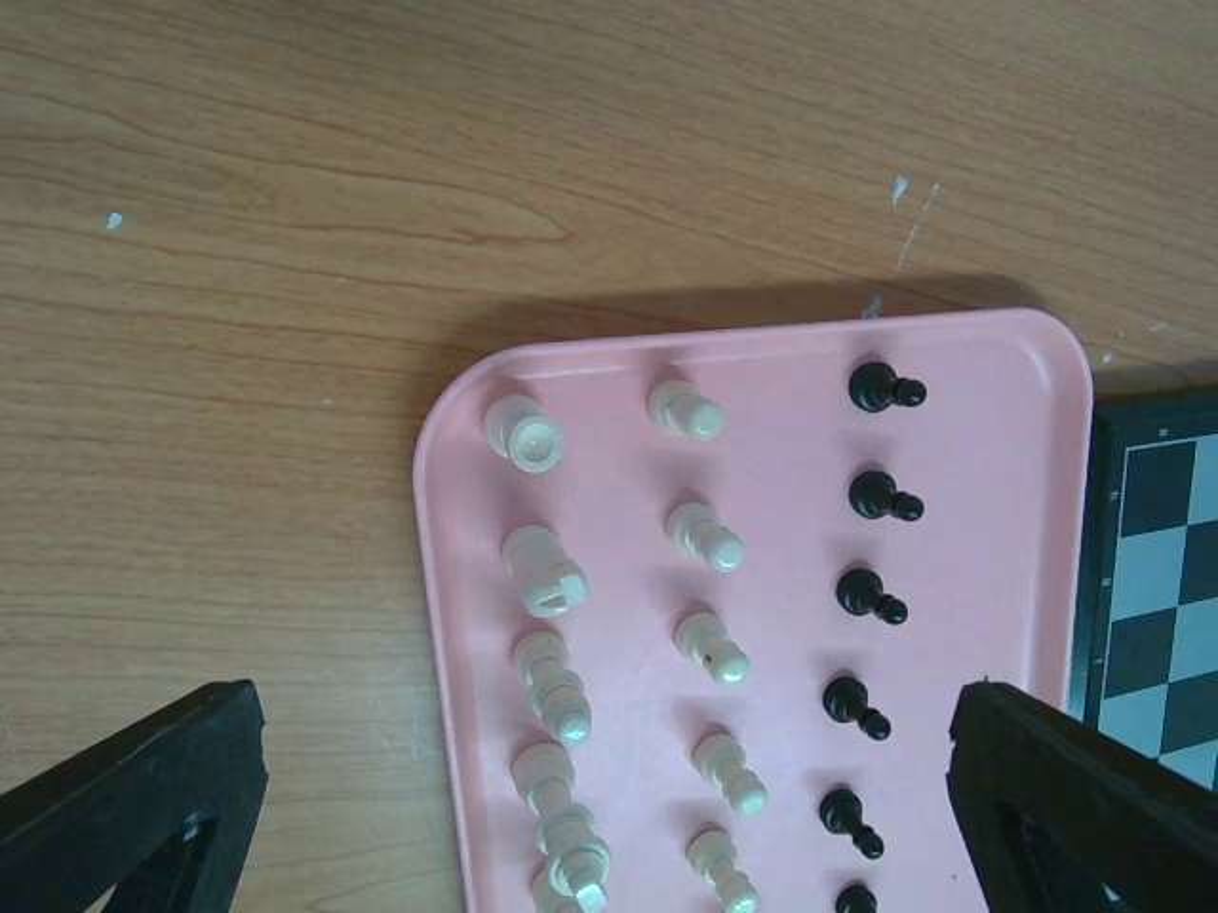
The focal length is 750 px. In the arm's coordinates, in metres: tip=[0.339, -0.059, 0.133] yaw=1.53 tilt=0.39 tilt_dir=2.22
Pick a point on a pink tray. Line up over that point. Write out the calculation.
Pink tray: pixel (992, 451)
Spot straight below the gripper: (477, 508)
Error right in the image ≈ 0.174 m
Error up in the image ≈ 0.007 m
Image right, in the arm's axes = (cos(yaw), sin(yaw)) = (cos(1.53), sin(1.53)) = (0.041, 0.999)
Image up, in the arm's axes = (-sin(yaw), cos(yaw)) = (-0.999, 0.041)
Move = error right × image right + error up × image up = 0.174 × (0.041, 0.999) + 0.007 × (-0.999, 0.041) = (0.000, 0.174) m
Goal = tip + move = (0.339, -0.059) + (0.000, 0.174) = (0.339, 0.115) m
Length of the move = √(0.000² + 0.174²) = 0.174 m
Lined up already (within 0.02 m)? 0.174 ≥ 0.02, so no
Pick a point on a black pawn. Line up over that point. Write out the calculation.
Black pawn: pixel (840, 807)
Spot straight below the gripper: (477, 508)
Error right in the image ≈ 0.122 m
Error up in the image ≈ -0.116 m
Image right, in the arm's axes = (cos(yaw), sin(yaw)) = (cos(1.53), sin(1.53)) = (0.041, 0.999)
Image up, in the arm's axes = (-sin(yaw), cos(yaw)) = (-0.999, 0.041)
Move = error right × image right + error up × image up = 0.122 × (0.041, 0.999) + (-0.116) × (-0.999, 0.041) = (0.121, 0.117) m
Goal = tip + move = (0.339, -0.059) + (0.121, 0.117) = (0.460, 0.058) m
Length of the move = √(0.121² + 0.117²) = 0.168 m
Lined up already (within 0.02 m)? 0.168 ≥ 0.02, so no
